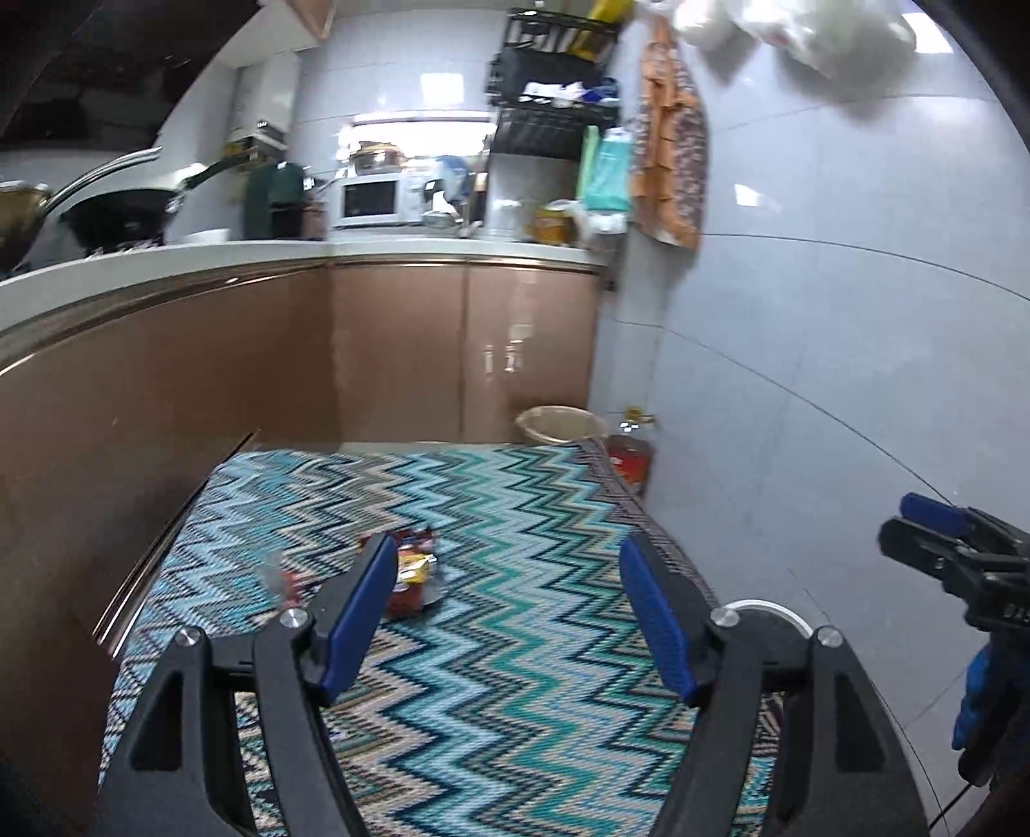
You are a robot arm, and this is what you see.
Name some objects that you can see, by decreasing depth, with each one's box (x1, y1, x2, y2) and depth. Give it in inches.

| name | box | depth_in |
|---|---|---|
| white microwave | [329, 171, 432, 229] | 58.0 |
| trash can | [515, 406, 608, 445] | 50.7 |
| cooking oil bottle | [607, 406, 655, 497] | 47.0 |
| teal cloth | [104, 440, 781, 837] | 10.0 |

